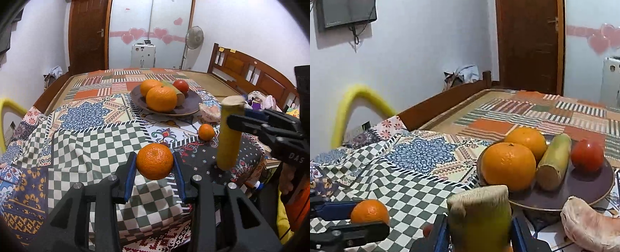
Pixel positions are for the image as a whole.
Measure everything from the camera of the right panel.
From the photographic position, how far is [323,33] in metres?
1.039

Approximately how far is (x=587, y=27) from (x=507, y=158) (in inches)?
80.83

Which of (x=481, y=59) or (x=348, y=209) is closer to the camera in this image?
(x=348, y=209)

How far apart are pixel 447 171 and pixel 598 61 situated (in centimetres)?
201.3

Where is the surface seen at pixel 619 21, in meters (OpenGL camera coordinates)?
(1.337, 1.039, -1.477)

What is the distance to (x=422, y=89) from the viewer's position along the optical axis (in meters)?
1.892

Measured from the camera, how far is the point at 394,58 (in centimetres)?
156.2

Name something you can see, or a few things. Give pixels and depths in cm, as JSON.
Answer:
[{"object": "pomelo wedge", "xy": [599, 230], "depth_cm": 16.7}, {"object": "tomato", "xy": [587, 154], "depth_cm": 26.4}]

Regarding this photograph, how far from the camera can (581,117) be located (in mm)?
978

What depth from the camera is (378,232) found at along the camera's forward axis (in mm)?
153

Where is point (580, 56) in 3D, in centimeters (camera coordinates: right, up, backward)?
(107.0, 71.3, -183.0)

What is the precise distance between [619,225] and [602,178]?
9.5cm

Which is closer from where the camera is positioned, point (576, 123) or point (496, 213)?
point (496, 213)

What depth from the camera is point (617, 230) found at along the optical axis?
0.164 m

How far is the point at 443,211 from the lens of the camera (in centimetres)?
25.4

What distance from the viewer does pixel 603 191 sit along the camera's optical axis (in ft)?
0.722

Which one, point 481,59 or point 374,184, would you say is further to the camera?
point 481,59

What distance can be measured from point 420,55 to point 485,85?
68.1 cm
